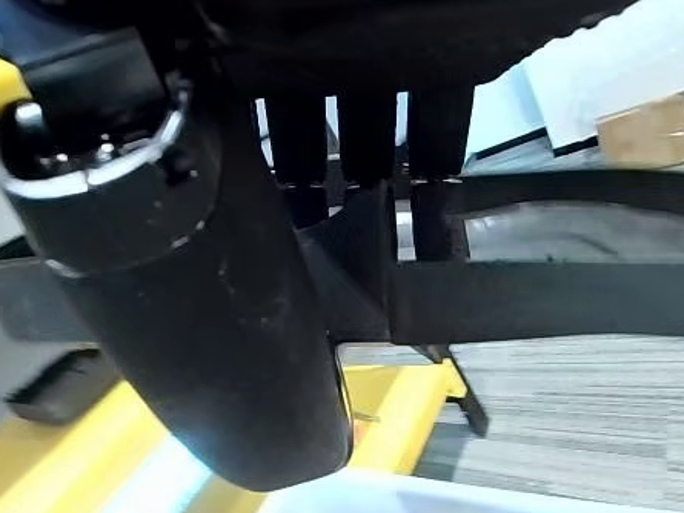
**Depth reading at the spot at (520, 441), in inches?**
40.8 in

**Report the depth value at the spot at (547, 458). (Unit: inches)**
37.9 in

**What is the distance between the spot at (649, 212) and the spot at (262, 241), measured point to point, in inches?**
4.6 in

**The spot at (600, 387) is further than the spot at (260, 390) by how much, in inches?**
38.7 in

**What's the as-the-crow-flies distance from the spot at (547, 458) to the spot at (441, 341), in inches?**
40.9 in

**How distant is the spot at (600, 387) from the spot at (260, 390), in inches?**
46.1 in

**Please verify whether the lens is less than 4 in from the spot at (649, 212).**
no

